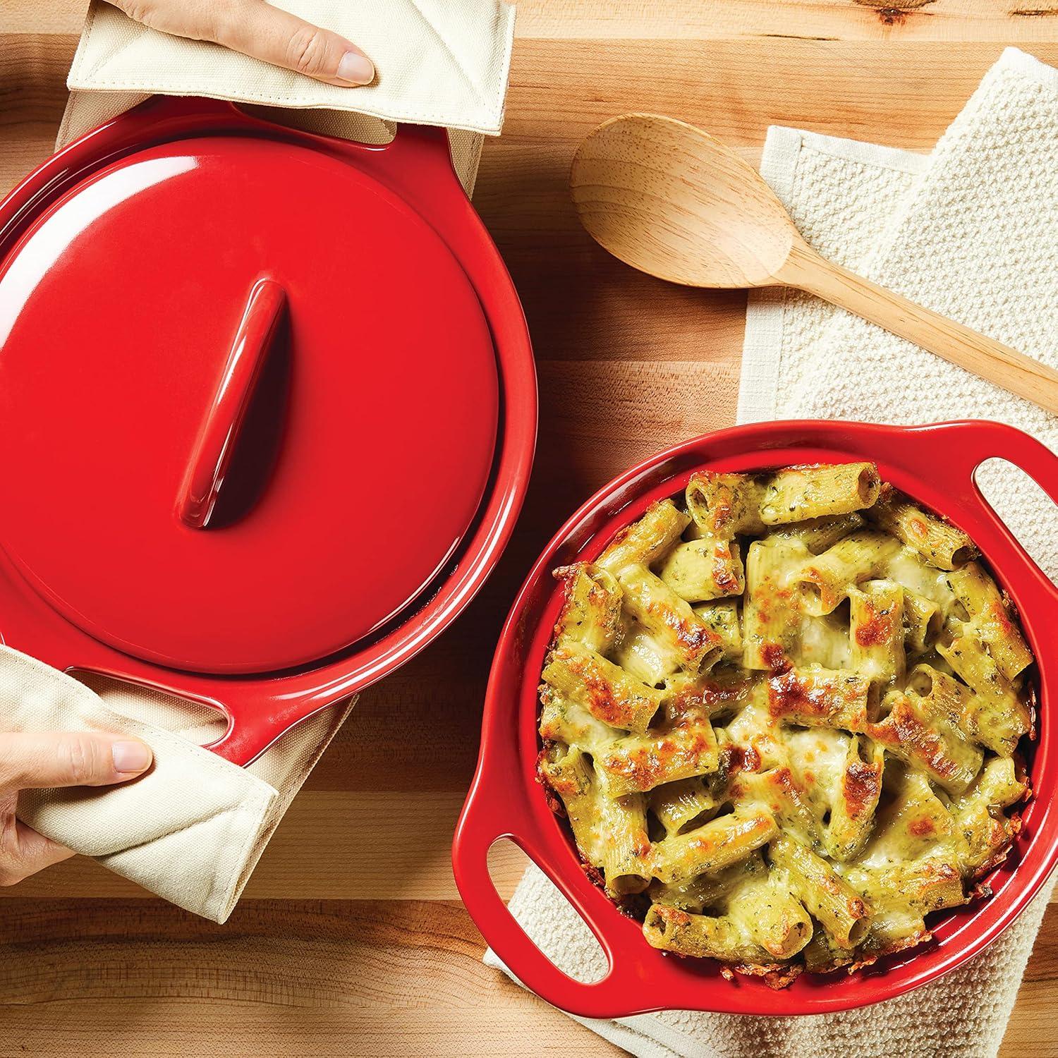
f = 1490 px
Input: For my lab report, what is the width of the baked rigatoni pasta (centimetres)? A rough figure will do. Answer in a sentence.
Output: For the baked rigatoni pasta, the width is 20 cm.
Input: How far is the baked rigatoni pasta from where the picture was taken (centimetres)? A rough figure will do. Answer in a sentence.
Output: Relative to the camera, the baked rigatoni pasta sits at a depth of 60 cm.
